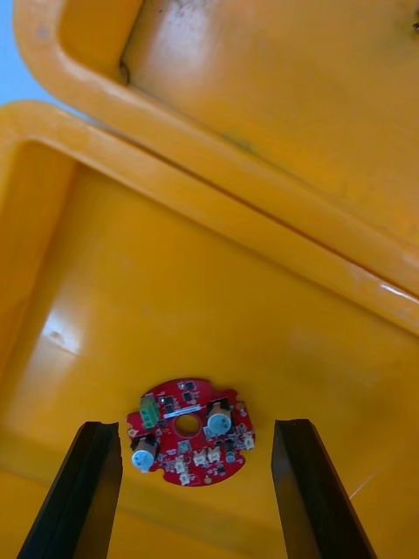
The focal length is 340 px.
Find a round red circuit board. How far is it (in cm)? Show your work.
Pixel: (201, 457)
Opposite edges: (155, 443), (248, 415)
Size in pixels = sqrt((248 - 155)^2 + (443 - 415)^2) = 97 px
True size ≈ 7.3 cm
Distance from the camera = focal length * true size / size in pixels = 340 * 7.3 / 97 = 25.6 cm
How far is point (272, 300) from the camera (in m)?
0.22
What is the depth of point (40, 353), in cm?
24.1
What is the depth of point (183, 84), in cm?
18.1
